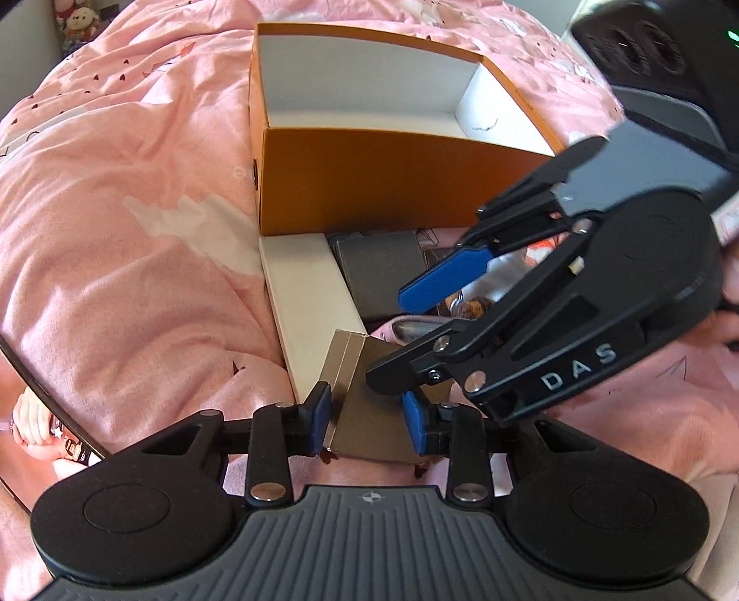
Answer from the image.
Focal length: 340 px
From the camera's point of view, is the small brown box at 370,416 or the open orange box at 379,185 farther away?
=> The open orange box
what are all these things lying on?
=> rumpled pink bedding
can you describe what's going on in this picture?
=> an open orange box with a white inside sits on rumpled pink bedding, with a small brown box, a white flat item and a dark grey flat item in front of it. a black gripper reaches in from the bottom near the brown box, and another black gripper marked "das" comes in from the right. there's a bit of a mirror-like surface at the lower left showing a hand.
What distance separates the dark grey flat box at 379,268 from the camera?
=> Approximately 11.0 inches
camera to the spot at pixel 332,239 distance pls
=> Approximately 11.6 inches
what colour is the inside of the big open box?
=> white
